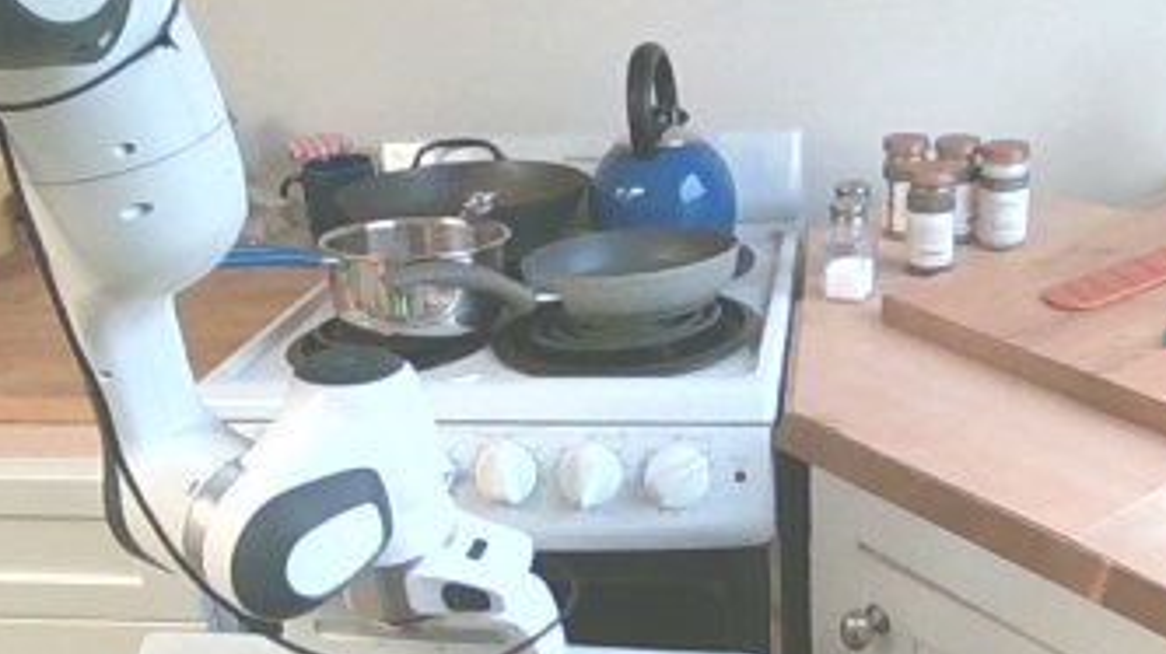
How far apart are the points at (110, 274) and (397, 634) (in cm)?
36.6
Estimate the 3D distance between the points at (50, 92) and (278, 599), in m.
0.314
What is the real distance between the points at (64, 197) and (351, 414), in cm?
22.7
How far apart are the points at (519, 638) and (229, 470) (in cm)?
22.4
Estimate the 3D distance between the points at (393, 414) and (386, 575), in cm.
11.4
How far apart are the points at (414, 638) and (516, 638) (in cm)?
7.9
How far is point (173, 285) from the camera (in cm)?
70.2
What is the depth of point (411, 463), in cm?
86.6
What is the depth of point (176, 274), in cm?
69.6
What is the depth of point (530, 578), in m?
0.933
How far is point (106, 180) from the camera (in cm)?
66.5
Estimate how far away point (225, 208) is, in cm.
69.7
